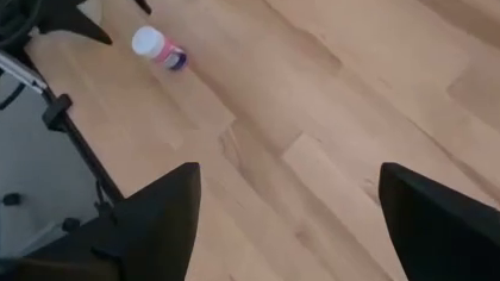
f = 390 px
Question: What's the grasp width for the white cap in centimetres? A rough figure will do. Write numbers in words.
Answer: four centimetres

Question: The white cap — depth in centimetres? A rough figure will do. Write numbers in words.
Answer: forty-nine centimetres

